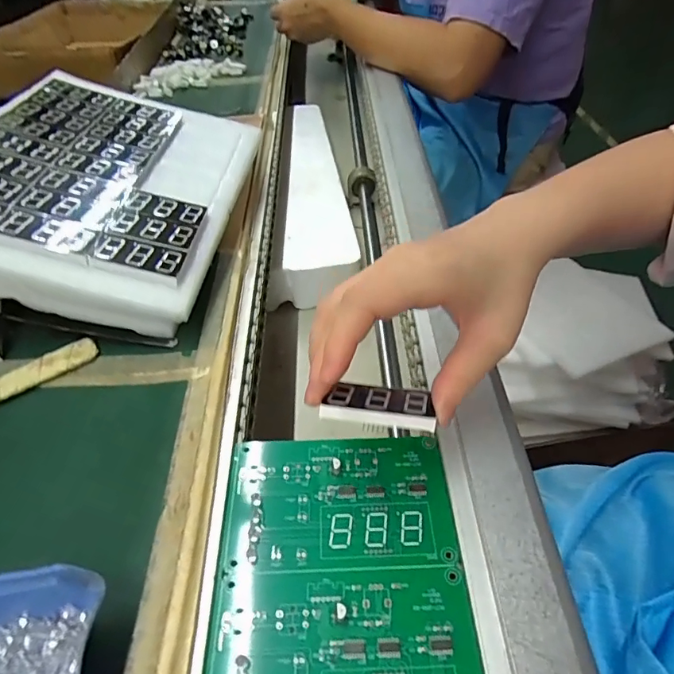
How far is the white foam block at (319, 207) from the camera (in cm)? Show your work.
Opposite edges: (317, 105), (296, 307)
Real size ≈ 27.0 cm
Size in the image = √((317 − 296)² + (307 − 105)²) = 203 px
Focal length ≈ 480 px
Distance = focal length × real size / size in the image = 480 × 27.0 / 203 = 63.8 cm
